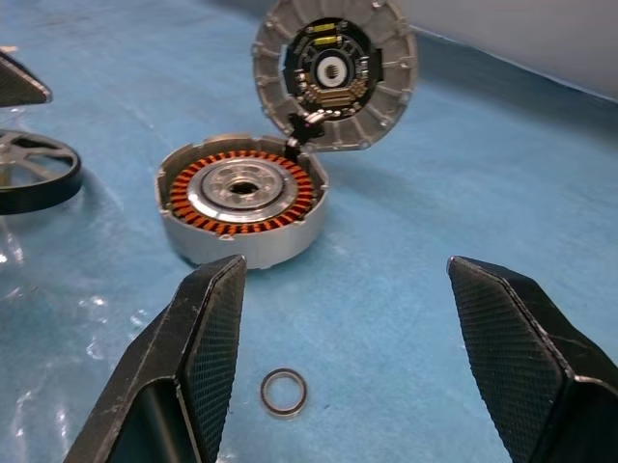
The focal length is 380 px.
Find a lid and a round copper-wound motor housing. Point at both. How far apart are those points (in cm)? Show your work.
Lid: pixel (340, 57), depth ~ 21.2 cm
Round copper-wound motor housing: pixel (233, 197), depth ~ 20.2 cm
Offset across the image ~ 9.8 cm
Depth offset = 21.2 - 20.2 = 1.0 cm
Straight-line distance = sqrt(offset across the image**2 + depth offset**2) = sqrt(9.8**2 + 1.0**2) = 9.9 cm
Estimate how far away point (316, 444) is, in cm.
14.7
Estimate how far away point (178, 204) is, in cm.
19.8
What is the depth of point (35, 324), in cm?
17.2
